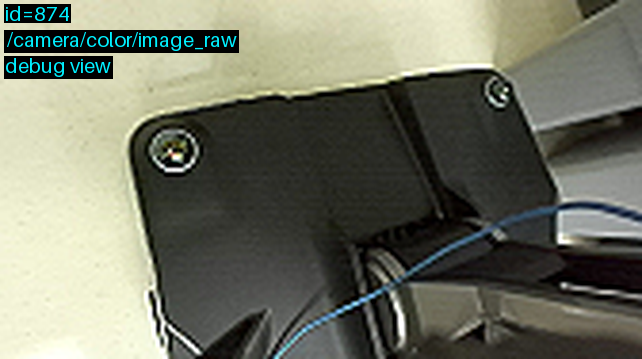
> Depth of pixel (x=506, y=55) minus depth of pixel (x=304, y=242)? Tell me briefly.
The front-to-back separation from pixel (x=304, y=242) back to pixel (x=506, y=55) is 60.8 centimeters.
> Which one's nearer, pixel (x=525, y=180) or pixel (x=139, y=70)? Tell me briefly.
Between pixel (x=525, y=180) and pixel (x=139, y=70), the lens is nearest to pixel (x=525, y=180).
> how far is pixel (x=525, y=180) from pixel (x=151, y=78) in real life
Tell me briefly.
The distance from pixel (x=151, y=78) to pixel (x=525, y=180) is 72.2 centimeters.
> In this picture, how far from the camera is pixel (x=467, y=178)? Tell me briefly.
The distance between the lens and pixel (x=467, y=178) is 54.3 centimeters.
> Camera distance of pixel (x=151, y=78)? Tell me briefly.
The camera sees pixel (x=151, y=78) at a depth of 69.2 centimeters.
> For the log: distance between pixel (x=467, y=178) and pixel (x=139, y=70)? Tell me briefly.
Pixel (x=467, y=178) and pixel (x=139, y=70) are 64.4 centimeters apart.
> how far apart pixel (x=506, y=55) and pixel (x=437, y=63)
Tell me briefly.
The actual distance between pixel (x=506, y=55) and pixel (x=437, y=63) is close to 26.4 centimeters.
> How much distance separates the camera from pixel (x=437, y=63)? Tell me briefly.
The depth of pixel (x=437, y=63) is 95.0 centimeters.
